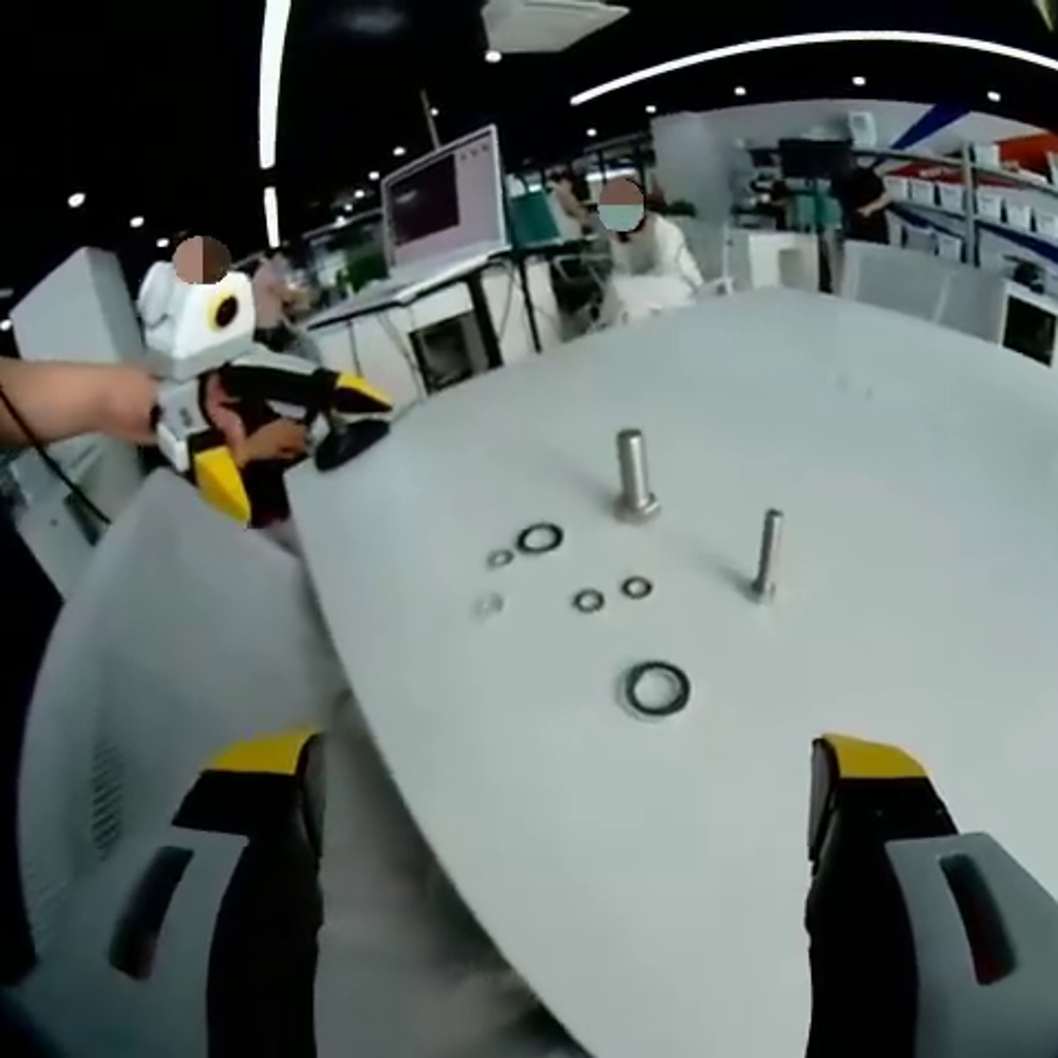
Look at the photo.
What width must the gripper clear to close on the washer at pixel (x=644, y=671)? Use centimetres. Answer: 3.4 cm
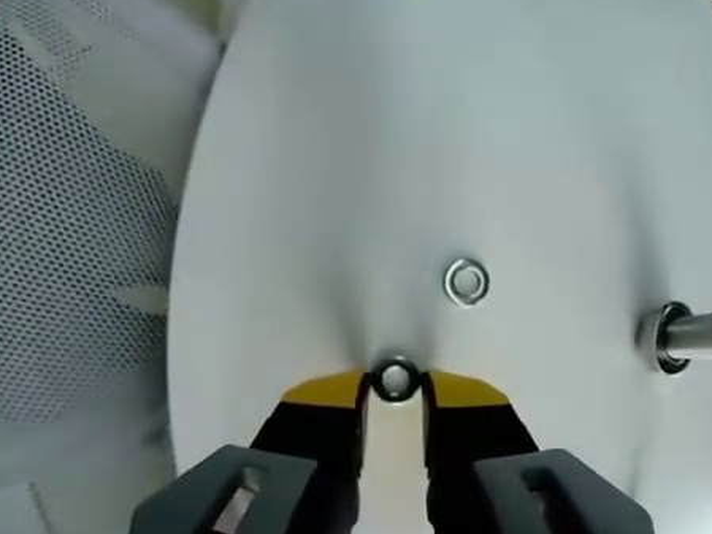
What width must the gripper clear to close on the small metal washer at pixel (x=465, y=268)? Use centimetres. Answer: 1.9 cm
